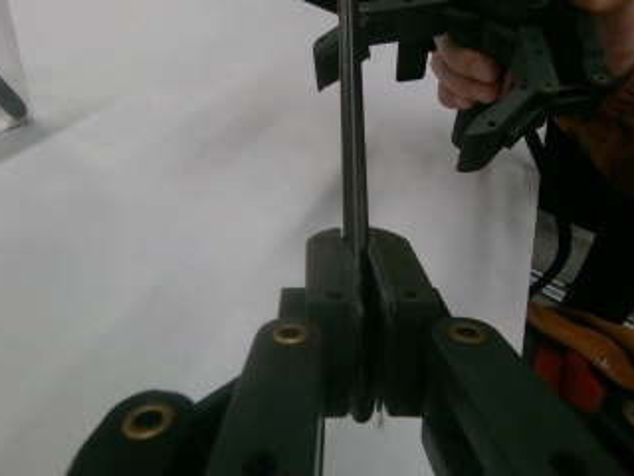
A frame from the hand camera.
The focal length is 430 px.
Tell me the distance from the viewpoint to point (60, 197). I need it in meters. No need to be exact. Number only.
0.22

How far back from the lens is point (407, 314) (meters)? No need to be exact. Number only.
0.08

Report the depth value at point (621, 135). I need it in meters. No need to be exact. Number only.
0.30

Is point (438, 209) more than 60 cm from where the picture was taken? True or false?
False

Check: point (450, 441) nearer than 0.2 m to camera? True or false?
True

